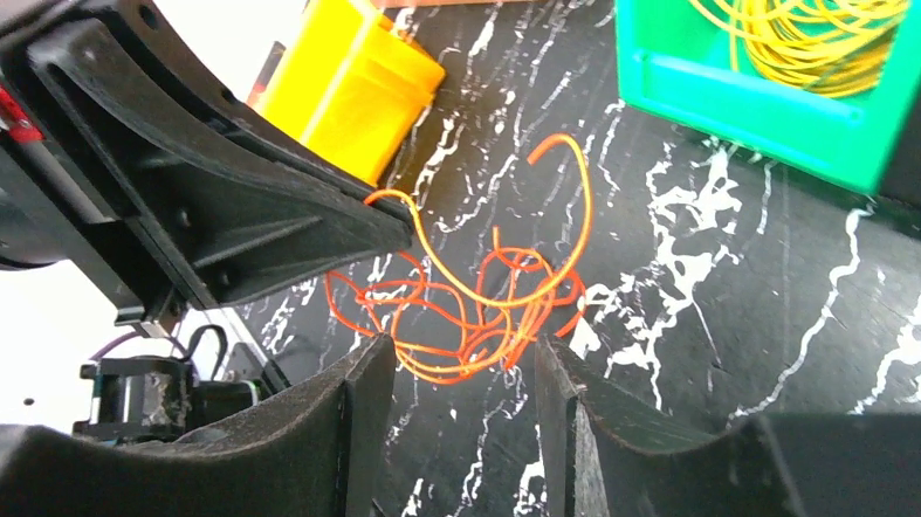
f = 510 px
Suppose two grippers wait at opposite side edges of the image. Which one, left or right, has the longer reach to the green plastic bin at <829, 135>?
left
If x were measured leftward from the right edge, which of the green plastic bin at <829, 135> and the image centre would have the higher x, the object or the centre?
the centre
